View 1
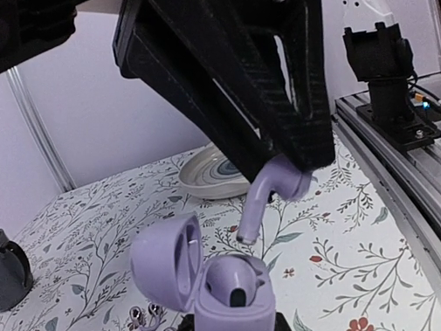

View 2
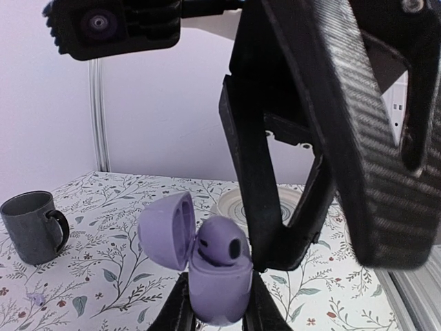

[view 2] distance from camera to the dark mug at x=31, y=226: 23.6 cm.
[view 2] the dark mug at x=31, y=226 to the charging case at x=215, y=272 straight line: 31.0 cm.
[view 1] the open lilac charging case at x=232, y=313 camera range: 5.9 cm.
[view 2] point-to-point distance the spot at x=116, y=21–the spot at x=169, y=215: 7.4 cm.
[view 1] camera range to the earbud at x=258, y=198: 8.6 cm.
